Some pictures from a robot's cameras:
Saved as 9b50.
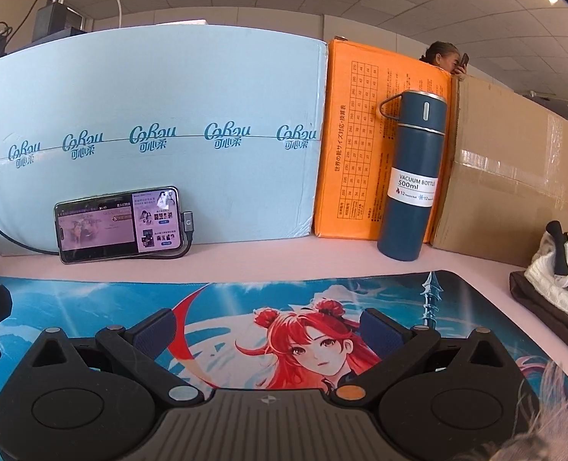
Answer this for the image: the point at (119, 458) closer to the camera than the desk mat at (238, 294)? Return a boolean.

True

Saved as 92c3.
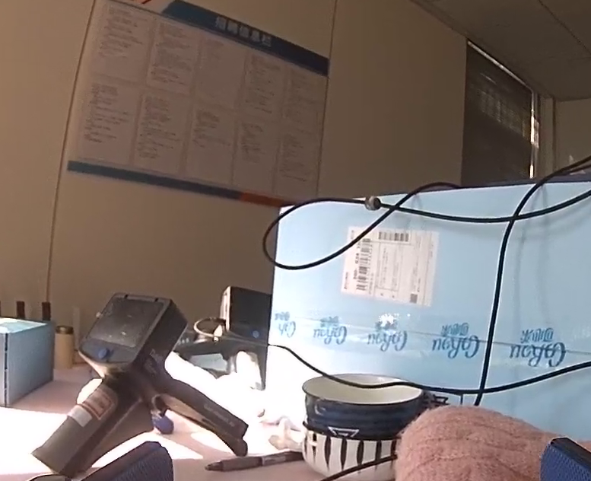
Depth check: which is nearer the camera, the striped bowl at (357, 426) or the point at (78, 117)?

The striped bowl at (357, 426).

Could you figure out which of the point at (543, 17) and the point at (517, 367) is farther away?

The point at (543, 17).

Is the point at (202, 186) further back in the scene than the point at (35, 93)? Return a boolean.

True

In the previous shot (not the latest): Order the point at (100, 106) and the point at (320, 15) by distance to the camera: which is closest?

The point at (100, 106).

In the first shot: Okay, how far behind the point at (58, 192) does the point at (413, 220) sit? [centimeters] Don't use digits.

Eight centimetres.

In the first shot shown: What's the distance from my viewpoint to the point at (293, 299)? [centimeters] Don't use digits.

Twenty-six centimetres.

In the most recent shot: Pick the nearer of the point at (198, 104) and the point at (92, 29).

The point at (92, 29).

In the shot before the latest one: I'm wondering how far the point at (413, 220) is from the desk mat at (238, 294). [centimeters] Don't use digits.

Twenty-four centimetres.

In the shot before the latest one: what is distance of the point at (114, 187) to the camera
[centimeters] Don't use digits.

Twenty-nine centimetres.

